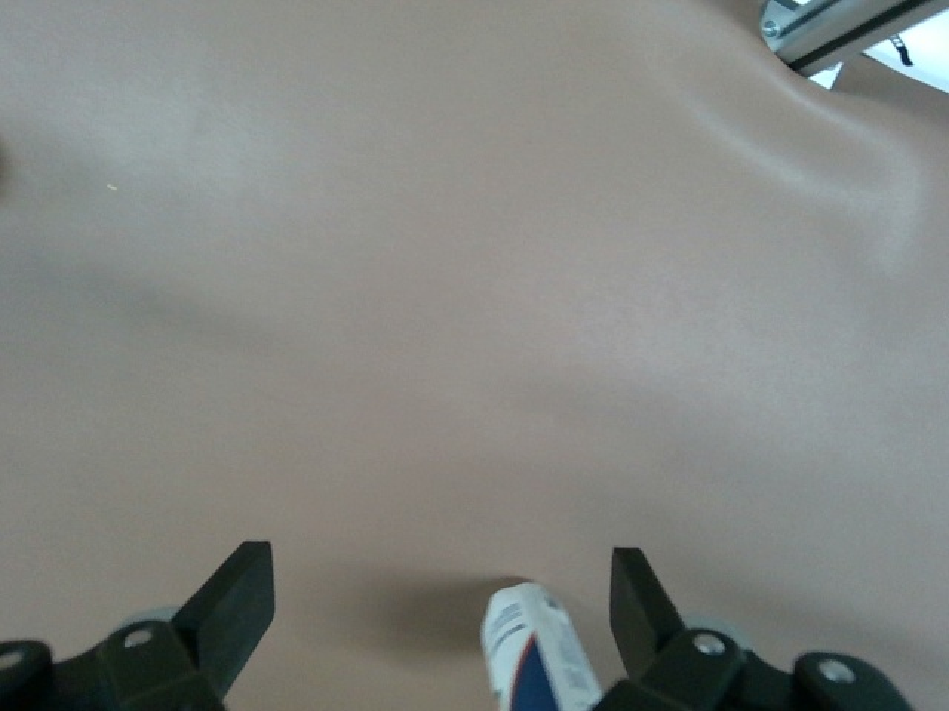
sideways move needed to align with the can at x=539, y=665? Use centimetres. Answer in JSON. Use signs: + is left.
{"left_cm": -5.2}

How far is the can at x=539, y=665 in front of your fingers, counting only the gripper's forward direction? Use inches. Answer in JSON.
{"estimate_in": 8.7}

